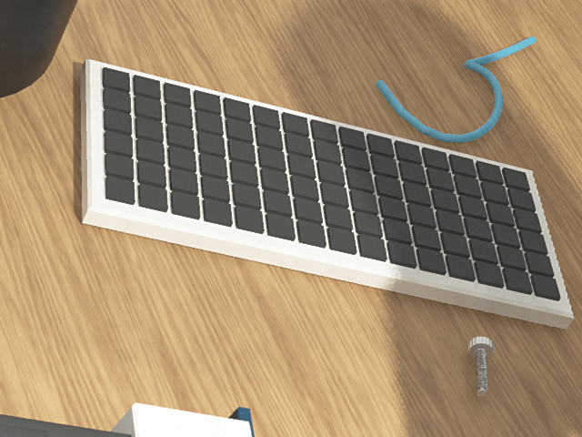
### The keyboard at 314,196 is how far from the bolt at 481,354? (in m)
0.134 meters

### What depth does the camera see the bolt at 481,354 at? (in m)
0.995 meters

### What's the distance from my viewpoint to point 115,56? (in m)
1.076 meters

